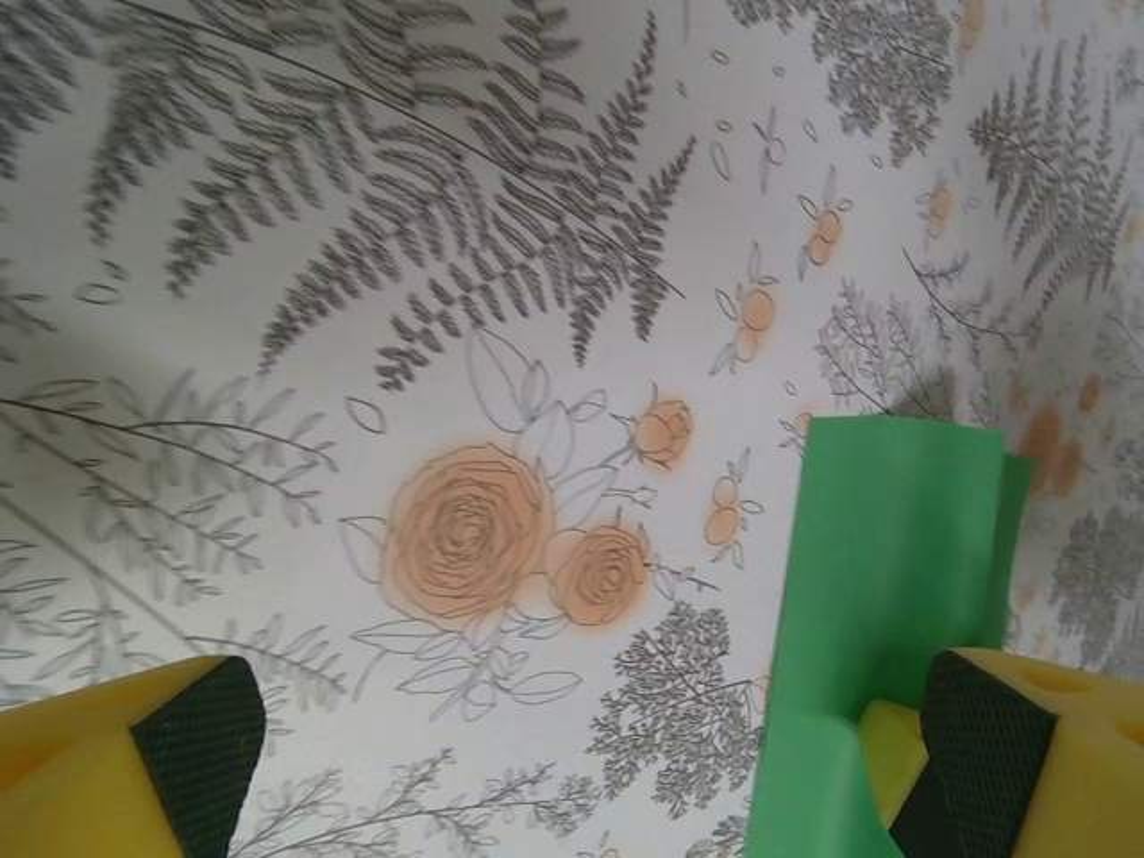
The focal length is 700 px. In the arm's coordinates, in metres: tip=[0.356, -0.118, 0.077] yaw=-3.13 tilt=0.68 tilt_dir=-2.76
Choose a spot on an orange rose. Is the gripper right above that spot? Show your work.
Orange rose: pixel (471, 519)
Spot straight below the gripper: (404, 548)
Gap right in the picture: about 0.016 m
Gap up in the picture: about 0.003 m
Picture right, in the arm's axes = (cos(yaw), sin(yaw)) = (cos(-3.13), sin(-3.13)) = (-1.000, -0.012)
Picture up, in the arm's axes = (-sin(yaw), cos(yaw)) = (0.012, -1.000)
Move = gap right * picture right + gap up * picture up = 0.016 * (-1.000, -0.012) + 0.003 * (0.012, -1.000) = (-0.016, -0.003) m
New position = tip + move = (0.356, -0.118) + (-0.016, -0.003) = (0.340, -0.121) m
Length of the move = sqrt((-0.016)^2 + (-0.003)^2) = 0.016 m
Lined up (within 0.02 m)? 0.016 < 0.02, so yes
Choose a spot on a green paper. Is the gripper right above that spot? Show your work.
Green paper: pixel (907, 517)
Spot straight below the gripper: (404, 548)
Gap right in the picture: about 0.165 m
Gap up in the picture: about -0.026 m (measured in the arm's xy plane; from this camera angle, the point appears above the landing spot)
Picture right, in the arm's axes = (cos(yaw), sin(yaw)) = (cos(-3.13), sin(-3.13)) = (-1.000, -0.012)
Picture up, in the arm's axes = (-sin(yaw), cos(yaw)) = (0.012, -1.000)
Move = gap right * picture right + gap up * picture up = 0.165 * (-1.000, -0.012) + (-0.026) * (0.012, -1.000) = (-0.165, 0.024) m
New position = tip + move = (0.356, -0.118) + (-0.165, 0.024) = (0.191, -0.094) m
Length of the move = sqrt((-0.165)^2 + 0.024^2) = 0.167 m
Lined up (within 0.02 m)? 0.167 >= 0.02, so no
